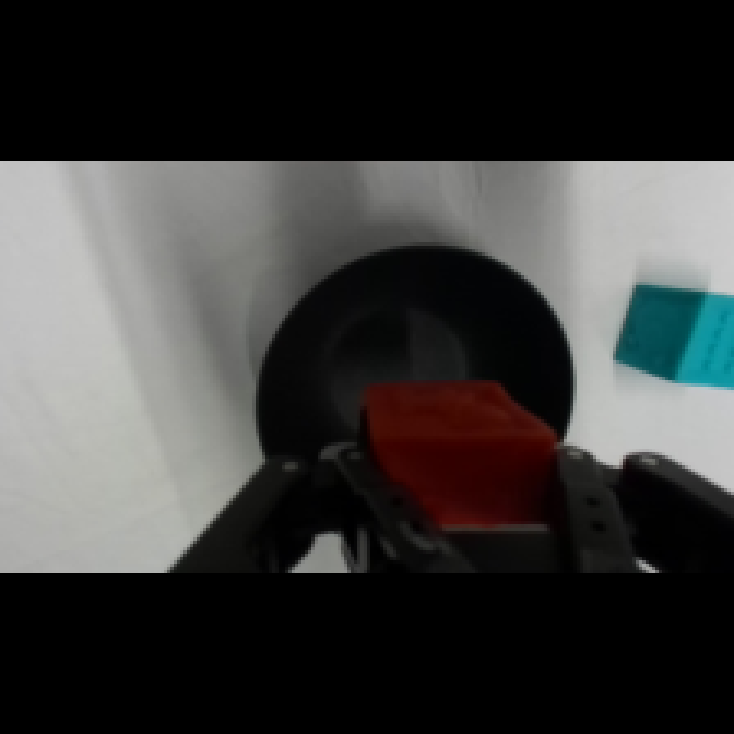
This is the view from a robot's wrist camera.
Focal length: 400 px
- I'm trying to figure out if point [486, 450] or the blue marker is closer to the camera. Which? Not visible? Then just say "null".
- null
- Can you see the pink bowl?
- No
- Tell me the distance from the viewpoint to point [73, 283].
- About 9.3 inches
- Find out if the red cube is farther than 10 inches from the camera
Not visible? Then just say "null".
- No
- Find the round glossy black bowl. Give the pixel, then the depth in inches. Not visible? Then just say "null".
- [414, 348], 10.3 inches
